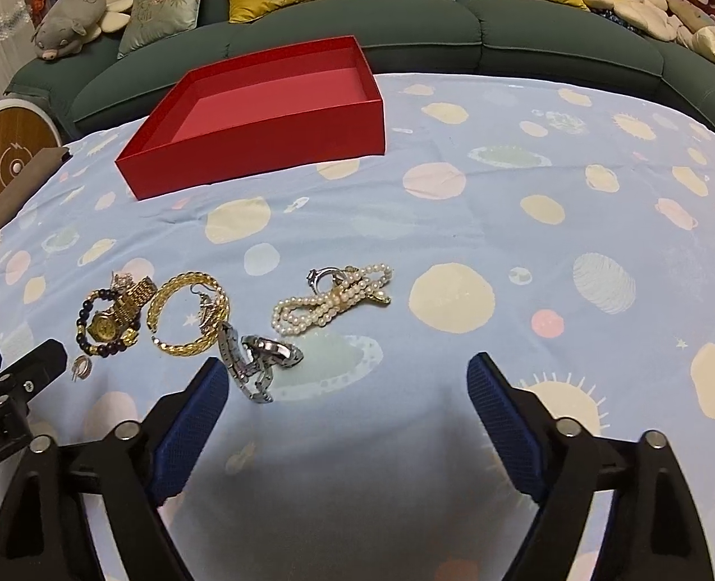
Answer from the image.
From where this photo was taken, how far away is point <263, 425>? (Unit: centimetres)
Roughly 15.6 centimetres from the viewpoint.
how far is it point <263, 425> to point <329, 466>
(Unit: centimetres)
Close to 3.8 centimetres.
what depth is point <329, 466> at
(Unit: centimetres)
About 14.2 centimetres from the camera.
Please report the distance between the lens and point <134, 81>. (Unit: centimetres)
It's about 78.3 centimetres away.
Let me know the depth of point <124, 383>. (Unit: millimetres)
Estimated at 173 millimetres.
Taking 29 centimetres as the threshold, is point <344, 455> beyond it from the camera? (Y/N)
N
